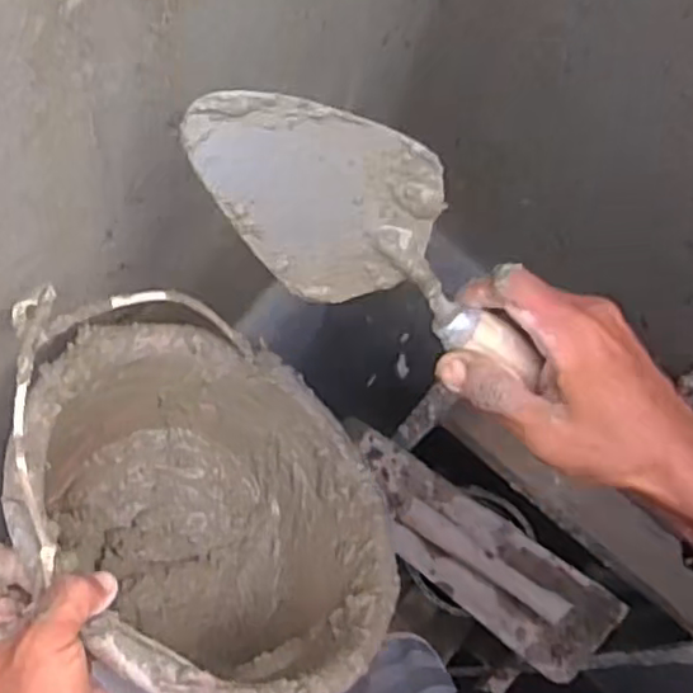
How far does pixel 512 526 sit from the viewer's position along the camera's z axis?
3.942ft

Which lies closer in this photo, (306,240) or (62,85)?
(62,85)

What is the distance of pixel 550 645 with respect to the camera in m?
1.146

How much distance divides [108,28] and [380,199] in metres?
0.144

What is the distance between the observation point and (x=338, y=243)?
408 mm

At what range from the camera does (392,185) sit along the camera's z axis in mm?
396

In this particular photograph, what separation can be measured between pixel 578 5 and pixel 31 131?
1.280 feet

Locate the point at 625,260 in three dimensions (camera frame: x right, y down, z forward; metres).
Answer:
(0.233, -0.068, 0.744)

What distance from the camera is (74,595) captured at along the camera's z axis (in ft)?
1.122

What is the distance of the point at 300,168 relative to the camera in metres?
0.379

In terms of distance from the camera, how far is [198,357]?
1.726ft

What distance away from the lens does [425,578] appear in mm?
1186

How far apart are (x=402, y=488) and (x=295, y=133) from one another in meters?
0.879

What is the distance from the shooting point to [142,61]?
374 mm

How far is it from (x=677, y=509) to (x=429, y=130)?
45.9 cm

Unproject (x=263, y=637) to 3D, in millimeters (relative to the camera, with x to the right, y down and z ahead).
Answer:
(-62, 211, 551)

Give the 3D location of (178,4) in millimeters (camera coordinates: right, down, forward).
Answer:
(-78, -150, 367)

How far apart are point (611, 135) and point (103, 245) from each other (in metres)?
0.386

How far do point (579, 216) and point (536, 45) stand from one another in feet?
0.557
